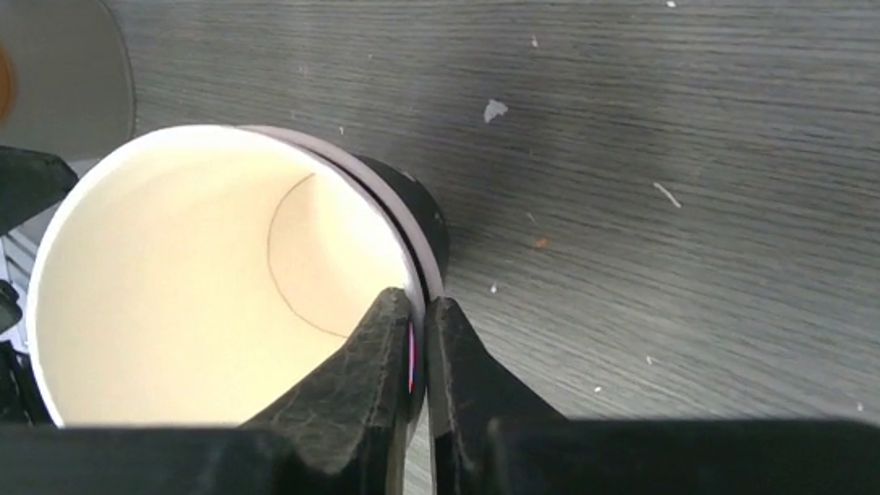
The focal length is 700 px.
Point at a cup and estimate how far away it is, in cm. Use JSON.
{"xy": [232, 236], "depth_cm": 19.2}
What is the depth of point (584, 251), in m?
0.218
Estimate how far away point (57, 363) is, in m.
0.152
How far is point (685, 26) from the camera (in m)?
0.180
